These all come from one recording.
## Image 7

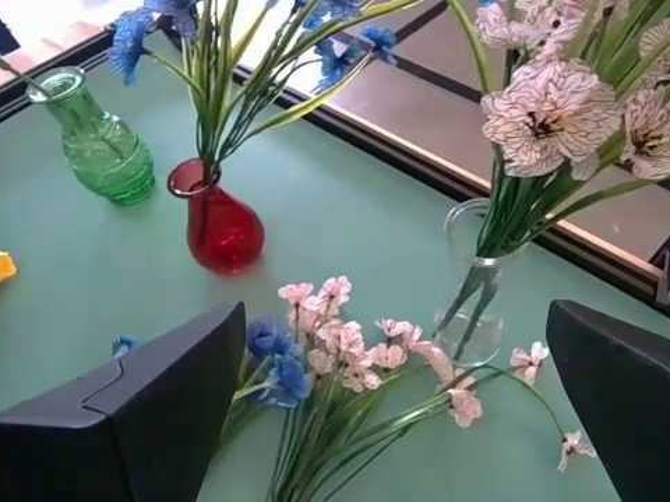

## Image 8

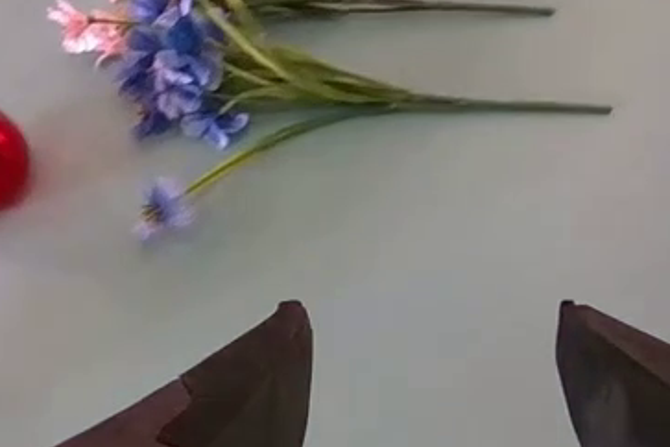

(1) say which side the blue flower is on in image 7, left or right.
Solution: left
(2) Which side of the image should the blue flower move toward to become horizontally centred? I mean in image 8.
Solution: right
